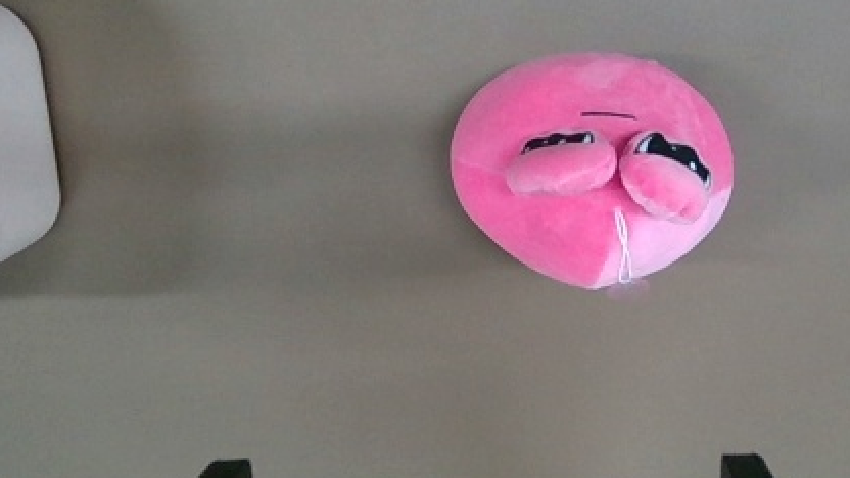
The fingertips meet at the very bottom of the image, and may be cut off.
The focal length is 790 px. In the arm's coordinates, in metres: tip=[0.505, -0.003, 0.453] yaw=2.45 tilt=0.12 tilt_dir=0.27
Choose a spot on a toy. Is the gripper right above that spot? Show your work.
Toy: pixel (591, 164)
Spot straight below the gripper: (550, 184)
Offset right in the image ≈ 0.022 m
Offset up in the image ≈ 0.011 m
Image right, in the arm's axes = (cos(yaw), sin(yaw)) = (cos(2.45), sin(2.45)) = (-0.770, 0.638)
Image up, in the arm's axes = (-sin(yaw), cos(yaw)) = (-0.638, -0.770)
Move = offset right × image right + offset up × image up = 0.022 × (-0.770, 0.638) + 0.011 × (-0.638, -0.770) = (-0.024, 0.006) m
New position = tip + move = (0.505, -0.003) + (-0.024, 0.006) = (0.481, 0.003) m
Length of the move = √((-0.024)² + 0.006²) = 0.025 m
Lined up (within 0.02 m)? 0.025 ≥ 0.02, so no
